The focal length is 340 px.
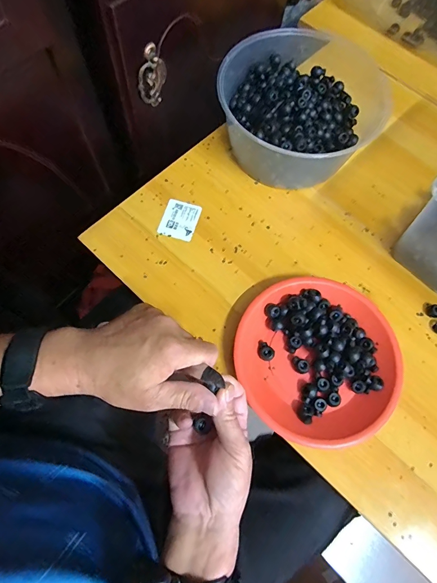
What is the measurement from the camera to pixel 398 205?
19.89 inches

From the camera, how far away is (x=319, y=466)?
380 mm

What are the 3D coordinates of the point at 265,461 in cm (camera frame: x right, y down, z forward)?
(6.0, 21.7, 43.3)

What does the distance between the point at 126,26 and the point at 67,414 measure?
482 mm

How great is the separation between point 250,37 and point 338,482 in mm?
567

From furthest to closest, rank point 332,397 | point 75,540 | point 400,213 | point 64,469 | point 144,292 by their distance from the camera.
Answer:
point 400,213, point 144,292, point 332,397, point 64,469, point 75,540

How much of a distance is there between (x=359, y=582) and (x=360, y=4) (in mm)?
1161

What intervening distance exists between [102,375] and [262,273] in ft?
0.84

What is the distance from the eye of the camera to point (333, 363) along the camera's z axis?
1.312 ft

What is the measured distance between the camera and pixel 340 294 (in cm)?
43.9

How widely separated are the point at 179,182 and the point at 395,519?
500 millimetres

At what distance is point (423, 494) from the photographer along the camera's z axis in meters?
0.38

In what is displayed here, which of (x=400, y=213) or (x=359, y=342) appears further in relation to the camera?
(x=400, y=213)

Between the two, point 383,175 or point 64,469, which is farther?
point 383,175

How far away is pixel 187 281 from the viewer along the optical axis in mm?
458

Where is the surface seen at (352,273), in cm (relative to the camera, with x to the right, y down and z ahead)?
(18.5, -2.5, 46.8)

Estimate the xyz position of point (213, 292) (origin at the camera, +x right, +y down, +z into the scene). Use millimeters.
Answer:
(-6, 1, 455)

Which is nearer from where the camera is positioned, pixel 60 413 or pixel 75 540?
pixel 75 540

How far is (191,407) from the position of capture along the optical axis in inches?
11.73

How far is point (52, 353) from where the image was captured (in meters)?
0.29

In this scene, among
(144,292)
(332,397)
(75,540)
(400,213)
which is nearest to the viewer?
(75,540)

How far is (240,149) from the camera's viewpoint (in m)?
0.50

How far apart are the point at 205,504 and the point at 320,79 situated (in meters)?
0.57
